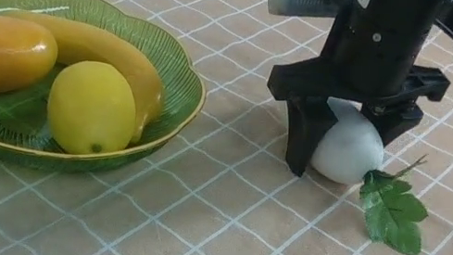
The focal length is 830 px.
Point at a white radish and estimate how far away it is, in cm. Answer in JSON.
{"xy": [350, 151], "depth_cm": 60.8}
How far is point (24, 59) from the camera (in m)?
0.602
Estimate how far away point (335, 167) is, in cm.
61.7
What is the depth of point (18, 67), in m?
0.602
